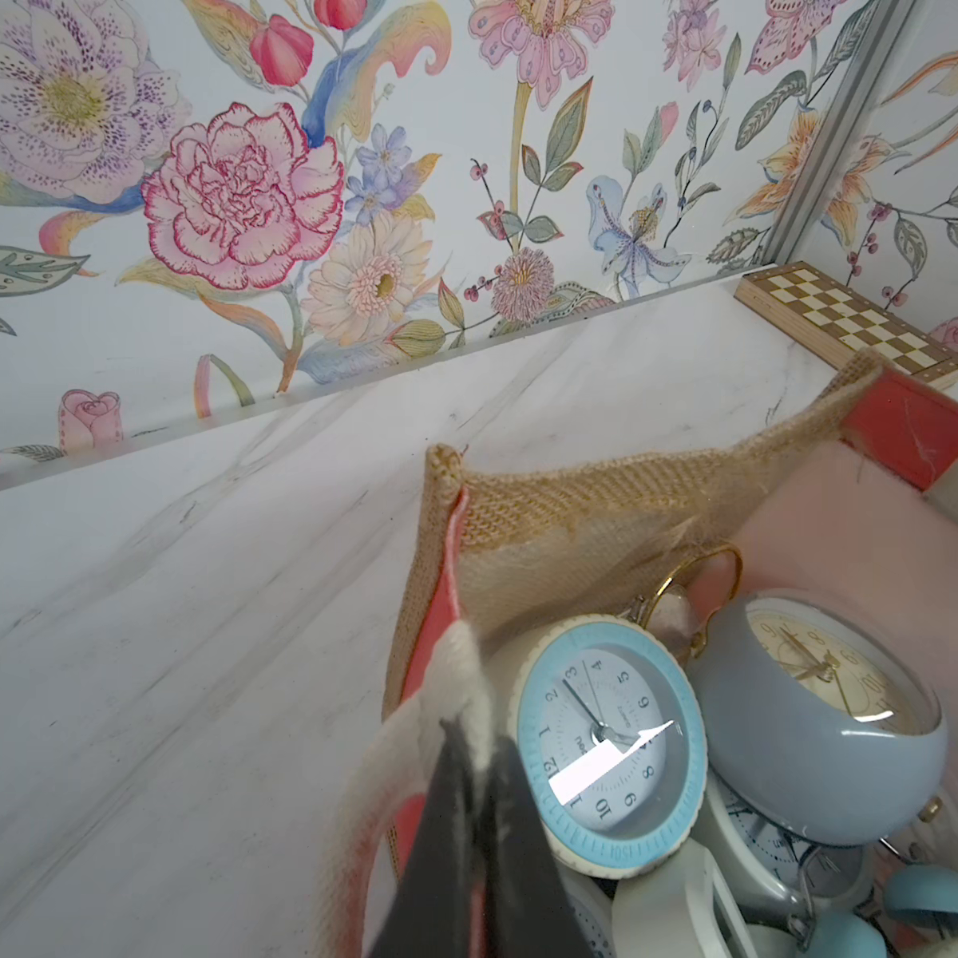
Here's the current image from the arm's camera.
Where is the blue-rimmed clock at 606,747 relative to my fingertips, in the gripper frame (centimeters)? right: 4 cm; down: 8 cm; forward: 7 cm
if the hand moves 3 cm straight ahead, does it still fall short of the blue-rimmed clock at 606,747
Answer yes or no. yes
